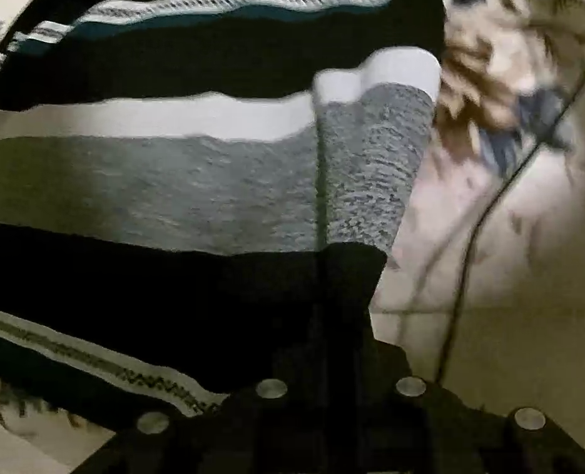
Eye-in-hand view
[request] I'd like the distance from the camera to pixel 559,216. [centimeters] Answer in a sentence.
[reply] From the viewpoint of this photo, pixel 559,216 is 18.3 centimetres away.
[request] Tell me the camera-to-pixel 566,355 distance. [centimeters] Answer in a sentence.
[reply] Measured from the camera, pixel 566,355 is 16.5 centimetres away.
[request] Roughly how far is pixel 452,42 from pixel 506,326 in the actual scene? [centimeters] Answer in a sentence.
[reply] A string stretched from pixel 452,42 to pixel 506,326 would measure 18.3 centimetres.
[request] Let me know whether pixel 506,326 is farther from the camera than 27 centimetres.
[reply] no
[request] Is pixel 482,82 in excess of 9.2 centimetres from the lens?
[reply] yes
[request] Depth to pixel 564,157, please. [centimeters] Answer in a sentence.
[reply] From where the picture was taken, pixel 564,157 is about 18.9 centimetres away.
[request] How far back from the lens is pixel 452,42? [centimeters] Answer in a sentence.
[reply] Pixel 452,42 sits 21.6 centimetres from the camera.
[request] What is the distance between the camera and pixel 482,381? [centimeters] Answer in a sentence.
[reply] From where the picture was taken, pixel 482,381 is about 17.0 centimetres away.
